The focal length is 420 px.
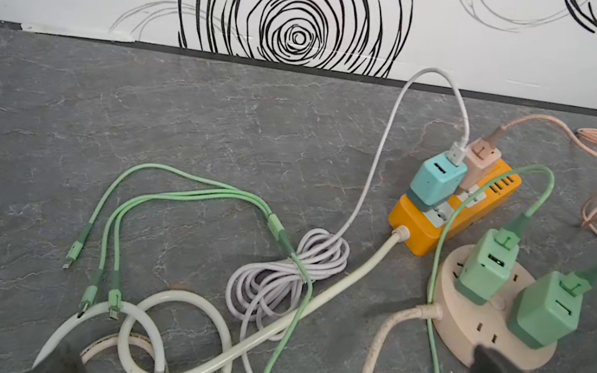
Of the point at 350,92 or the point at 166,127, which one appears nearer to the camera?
the point at 166,127

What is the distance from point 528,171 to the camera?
21.03 inches

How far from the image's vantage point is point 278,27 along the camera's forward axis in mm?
549

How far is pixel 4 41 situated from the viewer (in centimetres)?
45.2

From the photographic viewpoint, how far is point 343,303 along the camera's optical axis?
376mm

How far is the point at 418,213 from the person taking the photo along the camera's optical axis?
0.411 m

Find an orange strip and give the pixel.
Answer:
(412, 225)

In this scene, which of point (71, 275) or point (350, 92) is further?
point (350, 92)

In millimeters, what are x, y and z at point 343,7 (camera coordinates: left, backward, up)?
(-59, -537, 226)

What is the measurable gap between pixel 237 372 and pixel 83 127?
0.268 m

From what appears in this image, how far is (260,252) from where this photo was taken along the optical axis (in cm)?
38.3

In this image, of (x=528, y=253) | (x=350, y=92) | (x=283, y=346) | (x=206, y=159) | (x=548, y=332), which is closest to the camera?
(x=283, y=346)

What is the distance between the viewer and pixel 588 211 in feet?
1.698

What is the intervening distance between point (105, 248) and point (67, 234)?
0.041 metres

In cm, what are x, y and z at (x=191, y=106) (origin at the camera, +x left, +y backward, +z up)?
(12.4, -46.4, 8.7)

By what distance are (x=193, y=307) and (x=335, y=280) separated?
0.125 m

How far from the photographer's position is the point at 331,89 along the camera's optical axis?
1.761 ft

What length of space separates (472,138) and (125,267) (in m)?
0.433
